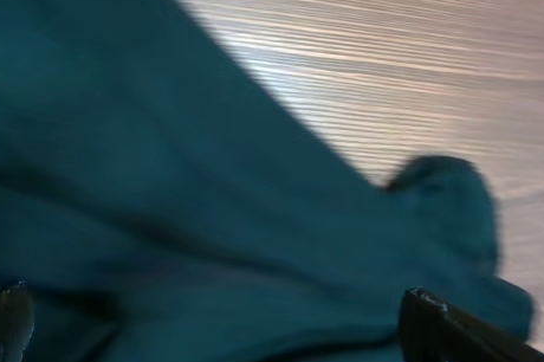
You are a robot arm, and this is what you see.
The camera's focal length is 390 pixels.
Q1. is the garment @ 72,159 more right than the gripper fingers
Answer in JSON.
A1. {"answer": false}

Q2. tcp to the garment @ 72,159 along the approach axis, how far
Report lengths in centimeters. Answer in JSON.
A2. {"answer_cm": 15.8}

